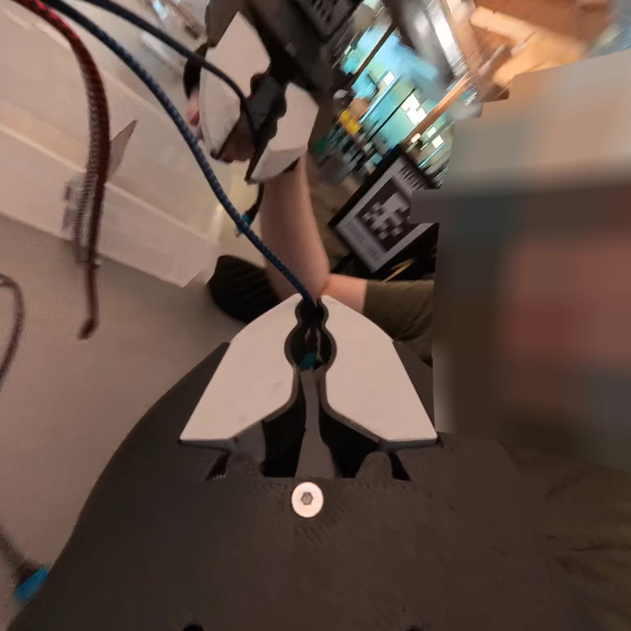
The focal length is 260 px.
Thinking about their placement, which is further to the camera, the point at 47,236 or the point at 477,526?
the point at 47,236

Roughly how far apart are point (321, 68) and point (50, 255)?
312 millimetres

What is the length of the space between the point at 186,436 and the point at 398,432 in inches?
2.05

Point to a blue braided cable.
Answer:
(211, 177)

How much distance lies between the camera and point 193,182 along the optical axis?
1.438 feet

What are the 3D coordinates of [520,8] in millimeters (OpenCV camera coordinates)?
(2915, -4368, 3766)

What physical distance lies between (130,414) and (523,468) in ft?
1.337

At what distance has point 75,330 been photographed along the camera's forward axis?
0.251 m

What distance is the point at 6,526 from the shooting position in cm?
16.9

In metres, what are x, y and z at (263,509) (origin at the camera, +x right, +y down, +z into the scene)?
(-0.010, 0.036, 0.049)

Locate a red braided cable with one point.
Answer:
[97,164]

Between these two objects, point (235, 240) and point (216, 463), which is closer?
point (216, 463)

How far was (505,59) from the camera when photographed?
4.937m

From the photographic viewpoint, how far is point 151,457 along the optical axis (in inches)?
2.39

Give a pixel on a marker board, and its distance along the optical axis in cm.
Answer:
(382, 222), 79.6 cm

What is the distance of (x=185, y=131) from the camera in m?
0.106

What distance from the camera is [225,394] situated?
0.248 ft

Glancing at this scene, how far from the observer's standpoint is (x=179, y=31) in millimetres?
1036

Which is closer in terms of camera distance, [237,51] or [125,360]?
[237,51]

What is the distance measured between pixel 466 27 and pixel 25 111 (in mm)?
6914
